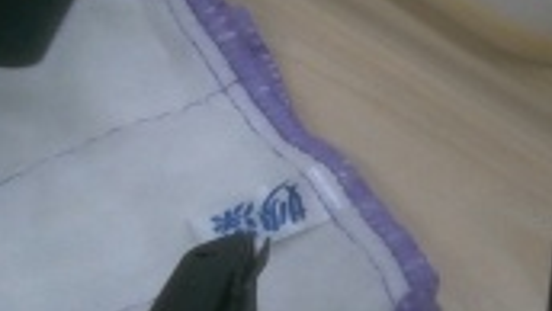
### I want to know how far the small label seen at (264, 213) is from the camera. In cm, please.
About 16.2 cm

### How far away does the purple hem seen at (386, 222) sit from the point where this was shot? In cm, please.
About 15.4 cm

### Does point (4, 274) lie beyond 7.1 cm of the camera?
Yes

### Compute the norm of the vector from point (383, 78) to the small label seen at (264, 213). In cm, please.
About 4.8 cm

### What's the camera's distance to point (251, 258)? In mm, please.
About 91 mm

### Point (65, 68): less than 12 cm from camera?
No

